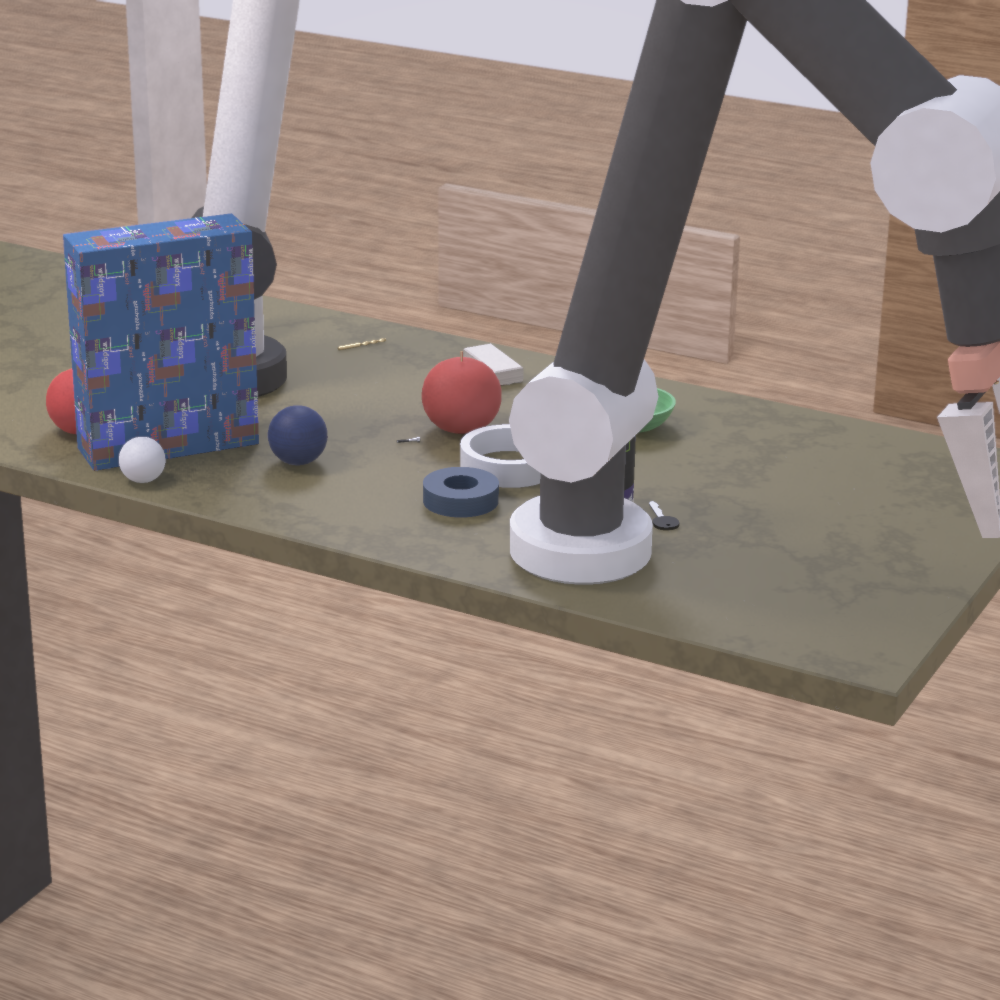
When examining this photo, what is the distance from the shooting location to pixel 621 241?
6.317 ft

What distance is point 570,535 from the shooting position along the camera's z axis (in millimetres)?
2055

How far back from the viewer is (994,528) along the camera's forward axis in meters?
1.86

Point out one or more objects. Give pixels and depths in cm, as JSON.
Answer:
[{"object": "key", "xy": [662, 519], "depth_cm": 216.1}]

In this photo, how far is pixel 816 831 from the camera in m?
3.39

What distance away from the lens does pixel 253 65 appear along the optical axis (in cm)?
229.1

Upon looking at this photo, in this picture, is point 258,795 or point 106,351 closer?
point 106,351

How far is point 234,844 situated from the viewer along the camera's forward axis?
10.954 ft

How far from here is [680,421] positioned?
237.3cm

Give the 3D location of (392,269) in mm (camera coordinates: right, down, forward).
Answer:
(-248, -531, 5503)

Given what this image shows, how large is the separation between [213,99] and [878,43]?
203.76 inches

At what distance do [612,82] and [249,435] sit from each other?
15.969 ft

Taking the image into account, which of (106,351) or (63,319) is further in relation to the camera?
(63,319)

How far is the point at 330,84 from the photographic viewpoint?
693.9 cm

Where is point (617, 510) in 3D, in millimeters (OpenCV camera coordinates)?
(101, 9, 2062)

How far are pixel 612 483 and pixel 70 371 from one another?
58.7 centimetres

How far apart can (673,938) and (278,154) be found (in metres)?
3.59
